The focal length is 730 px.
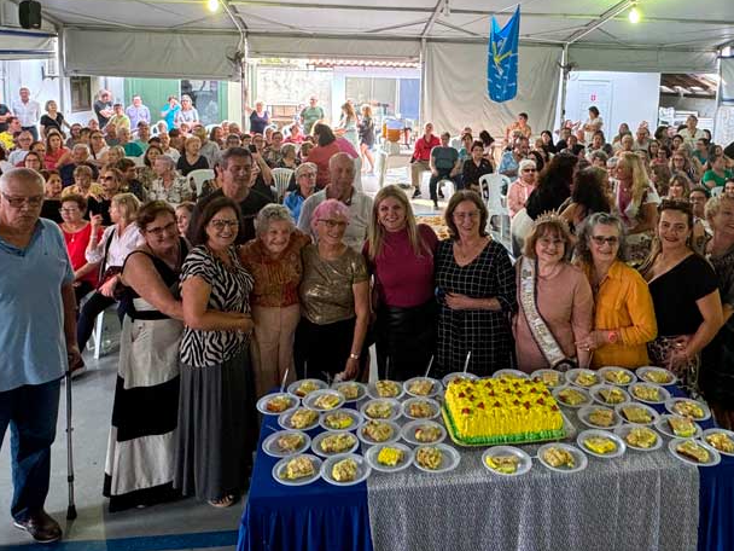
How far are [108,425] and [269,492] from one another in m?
2.40

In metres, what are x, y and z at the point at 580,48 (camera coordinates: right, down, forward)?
(3.94, -4.18, 13.12)

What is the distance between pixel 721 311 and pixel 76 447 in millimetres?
3250

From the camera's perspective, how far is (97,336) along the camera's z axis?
519cm

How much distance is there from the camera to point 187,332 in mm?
3048

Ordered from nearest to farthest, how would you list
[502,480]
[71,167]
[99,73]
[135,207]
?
[502,480], [135,207], [71,167], [99,73]

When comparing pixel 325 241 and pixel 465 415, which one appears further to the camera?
pixel 325 241

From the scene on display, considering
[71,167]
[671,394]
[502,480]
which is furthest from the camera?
[71,167]

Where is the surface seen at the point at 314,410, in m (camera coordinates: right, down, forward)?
(-0.18, 0.48, 2.61)

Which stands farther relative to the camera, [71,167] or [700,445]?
[71,167]

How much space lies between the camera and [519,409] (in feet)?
7.84

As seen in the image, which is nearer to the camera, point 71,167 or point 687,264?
point 687,264

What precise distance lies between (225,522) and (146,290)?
1096mm

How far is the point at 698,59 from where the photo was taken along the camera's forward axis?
13206 millimetres

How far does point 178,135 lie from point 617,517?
28.3 feet

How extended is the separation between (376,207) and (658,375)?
1.41m

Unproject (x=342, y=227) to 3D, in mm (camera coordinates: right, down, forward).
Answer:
(-102, -206, 3149)

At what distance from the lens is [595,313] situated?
2.95 m

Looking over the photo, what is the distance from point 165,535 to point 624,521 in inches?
76.8

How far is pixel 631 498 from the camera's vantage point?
2.16 m

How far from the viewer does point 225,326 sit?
293cm

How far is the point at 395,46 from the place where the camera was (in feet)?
42.4

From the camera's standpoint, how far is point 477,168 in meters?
9.95
